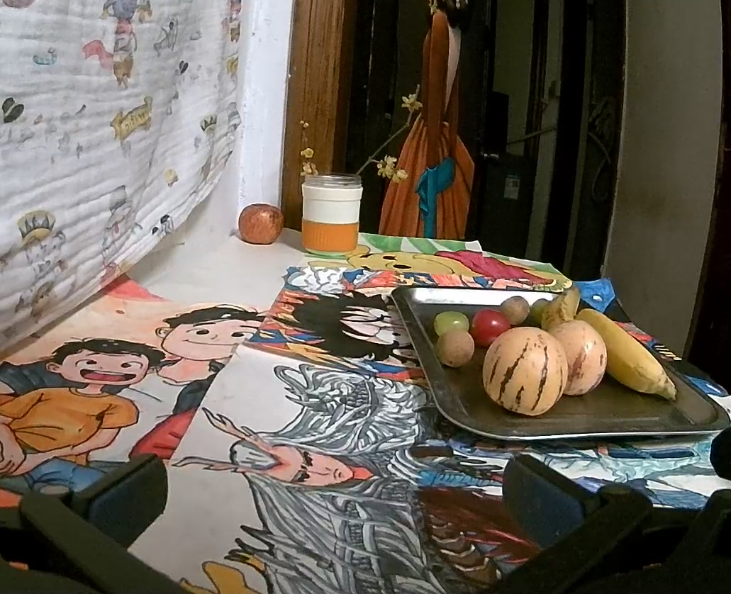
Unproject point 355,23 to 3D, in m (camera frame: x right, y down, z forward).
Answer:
(-0.012, -0.515, 0.891)

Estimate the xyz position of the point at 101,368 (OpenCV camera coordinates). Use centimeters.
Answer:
(-16.5, 4.3, 29.6)

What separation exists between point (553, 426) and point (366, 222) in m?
0.85

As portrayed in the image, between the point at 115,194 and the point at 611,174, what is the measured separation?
1.83m

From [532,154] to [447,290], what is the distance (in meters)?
2.29

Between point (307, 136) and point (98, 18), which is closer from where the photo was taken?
point (98, 18)

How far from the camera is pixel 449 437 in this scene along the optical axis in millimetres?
268

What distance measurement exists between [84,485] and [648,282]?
1.59m

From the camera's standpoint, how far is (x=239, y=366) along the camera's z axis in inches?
11.69

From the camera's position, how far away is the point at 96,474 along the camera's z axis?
19.4 centimetres

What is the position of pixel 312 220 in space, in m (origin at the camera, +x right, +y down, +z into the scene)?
(-0.071, -0.105, 0.706)

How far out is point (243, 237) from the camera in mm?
746

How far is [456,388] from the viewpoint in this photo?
1.094ft

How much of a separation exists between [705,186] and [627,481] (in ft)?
3.87

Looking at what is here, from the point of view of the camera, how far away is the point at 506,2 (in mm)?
2382

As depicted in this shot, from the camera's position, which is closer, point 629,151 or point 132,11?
point 132,11

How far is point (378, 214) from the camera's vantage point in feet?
3.72

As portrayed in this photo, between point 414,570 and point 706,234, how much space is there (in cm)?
127.1

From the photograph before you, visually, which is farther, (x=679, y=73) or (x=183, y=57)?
(x=679, y=73)

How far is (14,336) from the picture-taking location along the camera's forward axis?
26.6 cm

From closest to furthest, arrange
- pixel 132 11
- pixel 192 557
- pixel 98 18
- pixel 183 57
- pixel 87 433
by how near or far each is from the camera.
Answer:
pixel 192 557
pixel 87 433
pixel 98 18
pixel 132 11
pixel 183 57

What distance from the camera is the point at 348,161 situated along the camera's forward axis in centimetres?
99.2

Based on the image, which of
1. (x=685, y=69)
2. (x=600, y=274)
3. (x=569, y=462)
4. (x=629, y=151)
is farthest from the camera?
(x=600, y=274)
